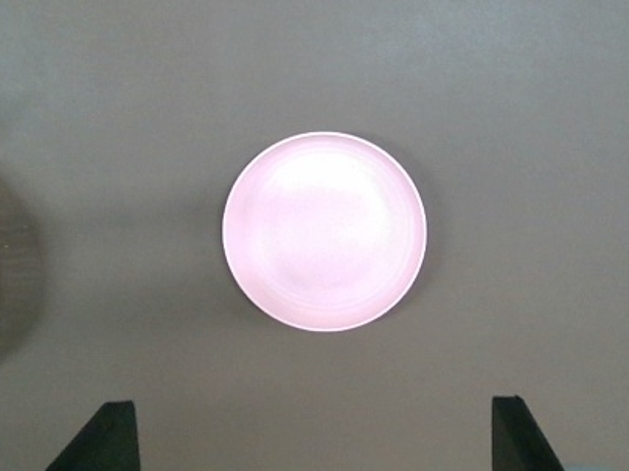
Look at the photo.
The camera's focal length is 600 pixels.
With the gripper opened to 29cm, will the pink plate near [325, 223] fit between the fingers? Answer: Yes
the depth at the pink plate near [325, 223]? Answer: Around 59.2cm.
